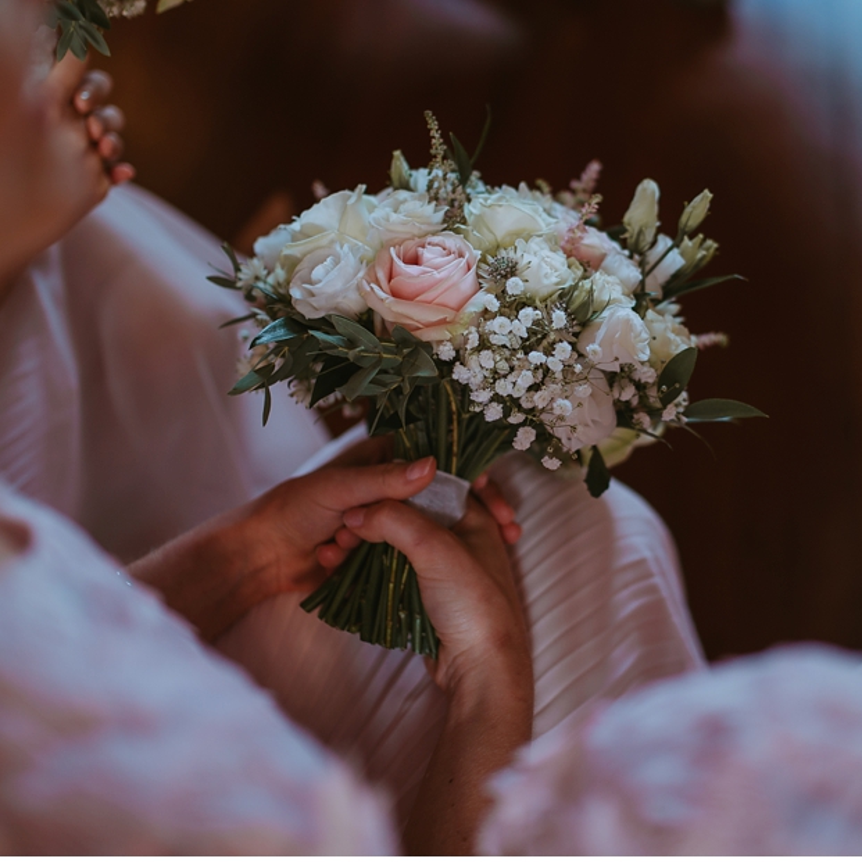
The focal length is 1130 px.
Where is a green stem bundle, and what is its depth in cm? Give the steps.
Position in the image: (383, 567)
Endpoints: (361, 637), (457, 390)
Size in the image = √((457 − 361)² + (637 − 390)²) = 265 px
Actual size ≈ 13.0 cm
Depth = focal length × actual size / size in the image = 1130 × 13.0 / 265 = 55.4 cm
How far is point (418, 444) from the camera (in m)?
0.550
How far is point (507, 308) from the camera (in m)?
0.471
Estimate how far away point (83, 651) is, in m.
0.331
